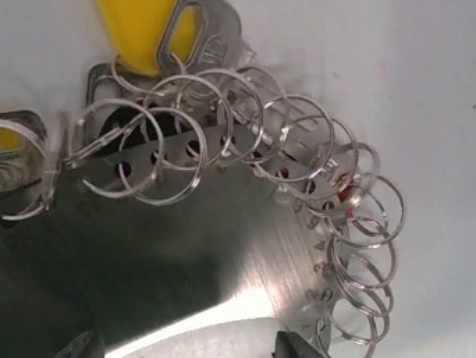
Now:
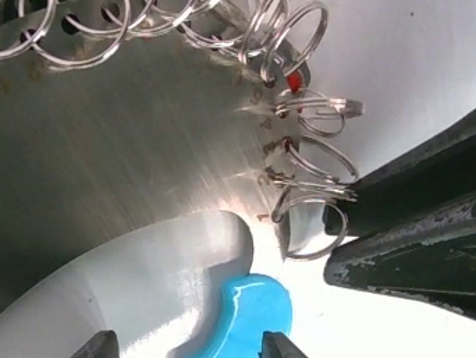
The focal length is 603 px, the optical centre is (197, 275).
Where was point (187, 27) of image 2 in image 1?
[258, 165]
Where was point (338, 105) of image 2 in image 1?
[385, 220]
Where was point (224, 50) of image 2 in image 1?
[289, 184]
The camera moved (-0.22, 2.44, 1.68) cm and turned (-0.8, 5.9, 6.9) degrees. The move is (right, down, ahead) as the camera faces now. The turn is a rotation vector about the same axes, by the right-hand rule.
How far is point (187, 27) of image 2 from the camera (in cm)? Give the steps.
Match in image 1: (258, 165)
Lens distortion: small
Without the rotation = (258, 165) rotated by (0.8, -5.9, -6.9) degrees = (182, 154)
Parallax in y = 154 - 27 = 127 px
Pixels from centre = 154 - 275 = -121 px
Depth = (focal length · move down - pixels from centre · move ahead) / parallax = (603 · 2.44 - (-121) · 1.68) / 127 = (1471.32 - (-203.28)) / 127 = 1674.6 / 127 = 13.2 cm
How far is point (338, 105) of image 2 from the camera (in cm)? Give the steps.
Match in image 1: (385, 220)
Lens distortion: small
Without the rotation = (385, 220) rotated by (0.8, -5.9, -6.9) degrees = (311, 195)
Parallax in y = 195 - 105 = 90 px
Pixels from centre = 195 - 275 = -80 px
Depth = (focal length · move down - pixels from centre · move ahead) / parallax = (603 · 2.44 - (-80) · 1.68) / 90 = (1471.32 - (-134.4)) / 90 = 1605.72 / 90 = 17.8 cm
